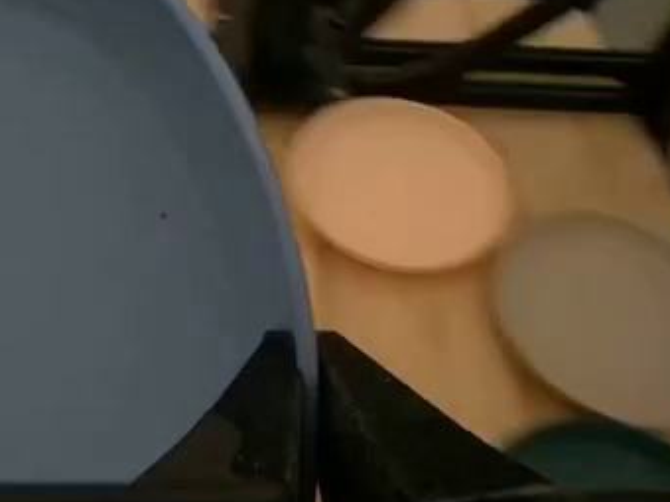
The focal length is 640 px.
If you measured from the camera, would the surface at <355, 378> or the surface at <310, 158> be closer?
the surface at <355, 378>
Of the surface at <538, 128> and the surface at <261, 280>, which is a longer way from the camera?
the surface at <538, 128>
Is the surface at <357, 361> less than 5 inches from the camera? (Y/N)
Y
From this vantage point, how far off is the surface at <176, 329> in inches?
~5.0 inches
